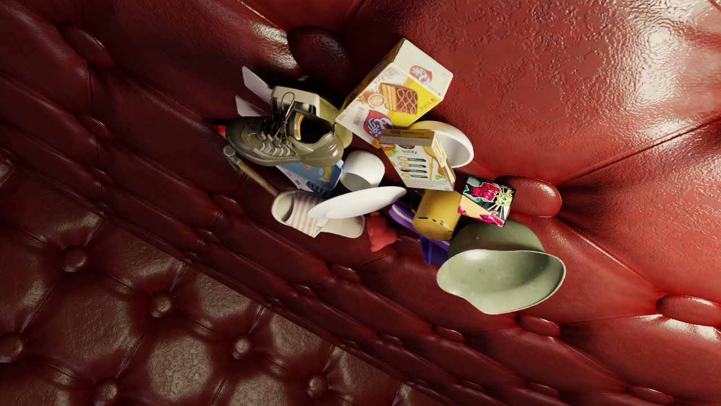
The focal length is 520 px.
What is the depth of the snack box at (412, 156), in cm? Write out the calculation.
Opposite edges: (382, 131), (453, 190)
Physical size across the view ≈ 17.9 cm
Size in pixels = √((453 − 382)² + (190 − 131)²) = 92 px
Depth = focal length × physical size / size in pixels = 520 × 17.9 / 92 = 101.2 cm
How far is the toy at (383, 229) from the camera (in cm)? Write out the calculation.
Opposite edges: (370, 212), (386, 245)
Physical size across the view ≈ 9.9 cm
Size in pixels = √((386 − 370)² + (245 − 212)²) = 37 px
Depth = focal length × physical size / size in pixels = 520 × 9.9 / 37 = 139.1 cm
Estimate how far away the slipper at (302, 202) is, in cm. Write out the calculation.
Opposite edges: (274, 199), (360, 235)
Physical size across the view ≈ 25.2 cm
Size in pixels = √((360 − 274)² + (235 − 199)²) = 93 px
Depth = focal length × physical size / size in pixels = 520 × 25.2 / 93 = 140.9 cm
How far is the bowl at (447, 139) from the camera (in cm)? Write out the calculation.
Opposite edges: (419, 121), (467, 164)
Physical size across the view ≈ 12.4 cm
Size in pixels = √((467 − 419)² + (164 − 121)²) = 64 px
Depth = focal length × physical size / size in pixels = 520 × 12.4 / 64 = 100.8 cm
